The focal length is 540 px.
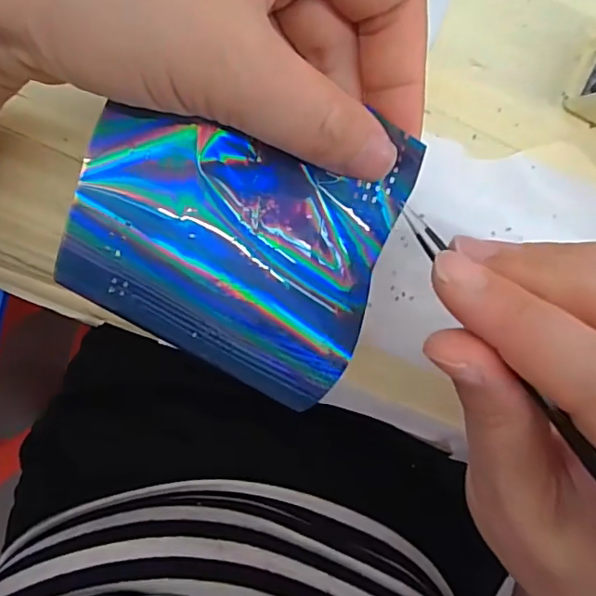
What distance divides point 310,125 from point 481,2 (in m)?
0.12

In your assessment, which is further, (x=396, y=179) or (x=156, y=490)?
(x=156, y=490)

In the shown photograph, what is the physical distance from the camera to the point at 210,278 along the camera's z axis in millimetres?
152

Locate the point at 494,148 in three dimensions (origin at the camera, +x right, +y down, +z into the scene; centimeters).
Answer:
(7.0, -5.6, 20.4)

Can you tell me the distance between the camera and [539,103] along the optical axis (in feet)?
0.67

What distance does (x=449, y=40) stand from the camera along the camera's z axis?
0.649 ft

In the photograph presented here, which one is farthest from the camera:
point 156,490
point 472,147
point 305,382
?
point 156,490

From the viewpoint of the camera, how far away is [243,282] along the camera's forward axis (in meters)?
0.16

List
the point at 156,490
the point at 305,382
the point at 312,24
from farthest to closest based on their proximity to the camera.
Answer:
the point at 156,490, the point at 305,382, the point at 312,24

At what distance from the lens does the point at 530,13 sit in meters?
0.20

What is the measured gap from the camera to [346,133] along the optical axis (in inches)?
5.33

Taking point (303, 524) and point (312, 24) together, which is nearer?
point (312, 24)

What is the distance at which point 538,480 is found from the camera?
15.0cm

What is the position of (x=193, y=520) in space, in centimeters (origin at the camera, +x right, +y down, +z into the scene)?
(-5.6, 11.3, 27.7)

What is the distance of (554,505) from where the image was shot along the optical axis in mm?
152

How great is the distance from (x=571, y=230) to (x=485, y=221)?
3.2 centimetres

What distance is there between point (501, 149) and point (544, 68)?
0.03 metres

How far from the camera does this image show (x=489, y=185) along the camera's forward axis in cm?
20.5

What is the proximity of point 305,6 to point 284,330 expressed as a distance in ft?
0.30

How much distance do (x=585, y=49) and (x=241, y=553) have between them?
0.845 ft

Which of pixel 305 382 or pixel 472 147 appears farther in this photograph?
pixel 472 147

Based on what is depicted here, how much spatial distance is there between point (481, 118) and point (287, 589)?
0.22 metres

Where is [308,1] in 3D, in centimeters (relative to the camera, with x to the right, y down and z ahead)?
(0.2, -7.8, 14.0)
